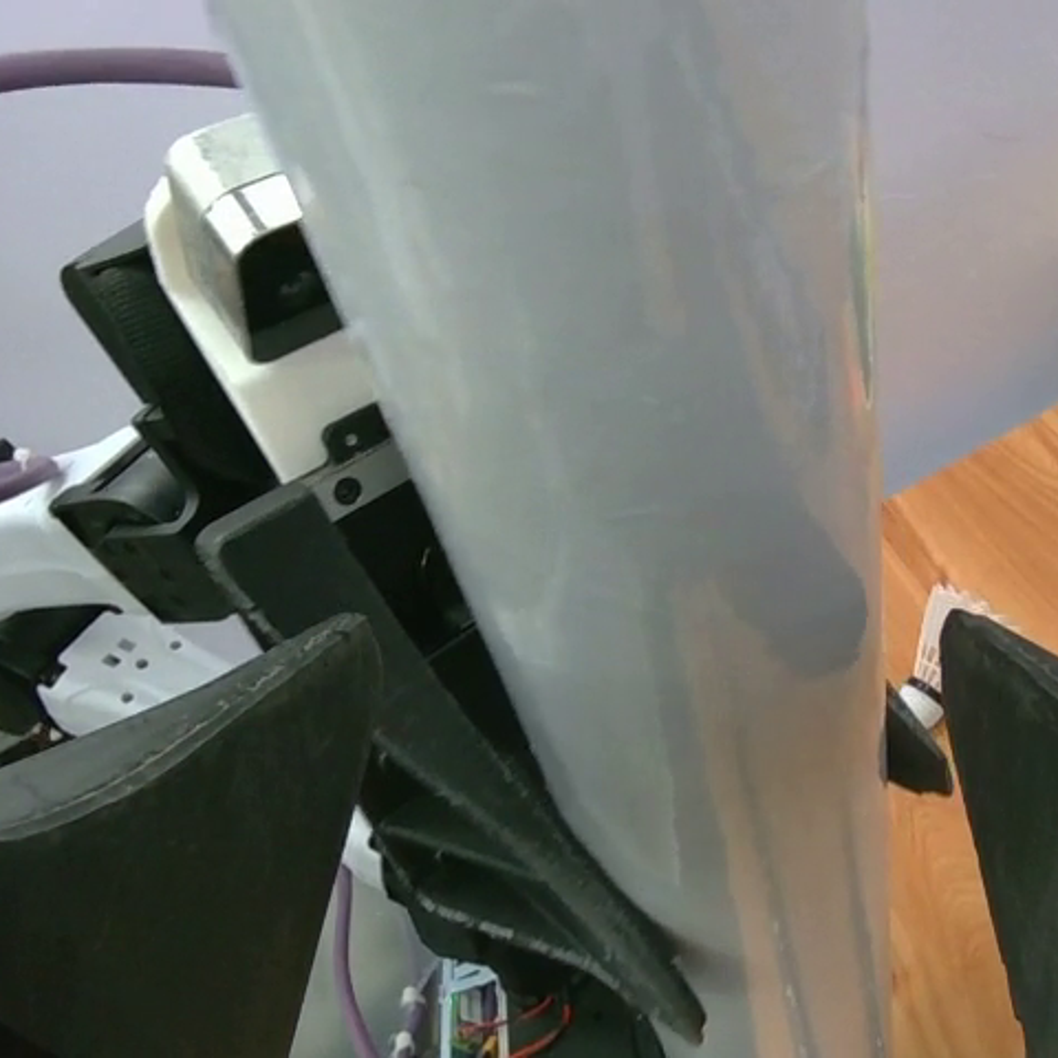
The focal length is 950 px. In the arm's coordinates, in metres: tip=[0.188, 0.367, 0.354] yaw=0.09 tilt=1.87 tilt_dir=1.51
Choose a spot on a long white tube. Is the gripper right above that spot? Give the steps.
Long white tube: at (578, 164)
Going straight down, the gripper lands at: (848, 976)
Error right in the image ≈ 0.034 m (as if seen from straight overhead; perspective puts the point's pixel left of the landing spot)
Error up in the image ≈ -0.033 m (as if seen from straight overhead; perspective puts the point's pixel above the landing spot)
Image right, in the arm's axes = (cos(yaw), sin(yaw)) = (cos(0.09), sin(0.09)) = (0.996, 0.090)
Image up, in the arm's axes = (-sin(yaw), cos(yaw)) = (-0.090, 0.996)
Move = error right × image right + error up × image up = 0.034 × (0.996, 0.090) + (-0.033) × (-0.090, 0.996) = (0.037, -0.030) m
Goal = tip + move = (0.188, 0.367) + (0.037, -0.030) = (0.225, 0.337) m
Distance to move = √(0.037² + (-0.030)²) = 0.048 m
Lined up (within 0.02 m)? 0.048 ≥ 0.02, so no
